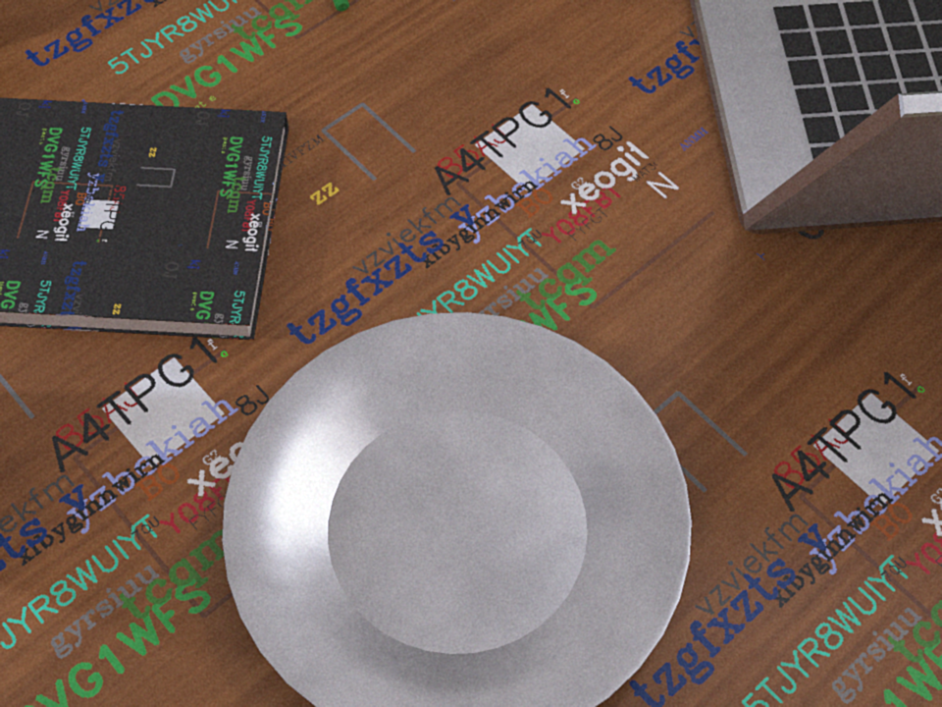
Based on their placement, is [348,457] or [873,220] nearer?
[348,457]

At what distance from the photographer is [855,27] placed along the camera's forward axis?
2.305 feet

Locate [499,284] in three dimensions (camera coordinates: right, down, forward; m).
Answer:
(0.014, -0.033, 0.637)

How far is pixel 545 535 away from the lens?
570mm

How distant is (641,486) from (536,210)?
0.161m

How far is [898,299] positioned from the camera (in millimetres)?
633

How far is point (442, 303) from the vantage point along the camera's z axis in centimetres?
63.2

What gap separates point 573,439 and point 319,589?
129 millimetres

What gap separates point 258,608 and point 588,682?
0.136 m

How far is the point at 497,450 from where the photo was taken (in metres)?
0.589

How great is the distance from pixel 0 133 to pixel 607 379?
1.080 feet

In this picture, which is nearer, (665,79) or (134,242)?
(134,242)

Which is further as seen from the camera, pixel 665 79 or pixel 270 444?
pixel 665 79

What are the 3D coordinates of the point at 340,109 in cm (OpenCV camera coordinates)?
(-6.8, -12.7, 69.0)

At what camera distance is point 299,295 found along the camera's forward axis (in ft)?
2.081

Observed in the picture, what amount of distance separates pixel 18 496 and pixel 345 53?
0.946ft

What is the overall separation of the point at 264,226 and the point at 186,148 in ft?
0.207

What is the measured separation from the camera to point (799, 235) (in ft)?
2.138

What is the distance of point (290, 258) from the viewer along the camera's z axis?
64.4 cm

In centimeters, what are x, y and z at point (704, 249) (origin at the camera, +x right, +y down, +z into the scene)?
(11.4, -5.1, 64.7)

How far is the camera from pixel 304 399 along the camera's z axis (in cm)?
58.8

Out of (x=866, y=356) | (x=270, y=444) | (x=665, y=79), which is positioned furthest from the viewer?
(x=665, y=79)

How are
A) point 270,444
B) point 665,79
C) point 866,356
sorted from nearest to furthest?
1. point 270,444
2. point 866,356
3. point 665,79
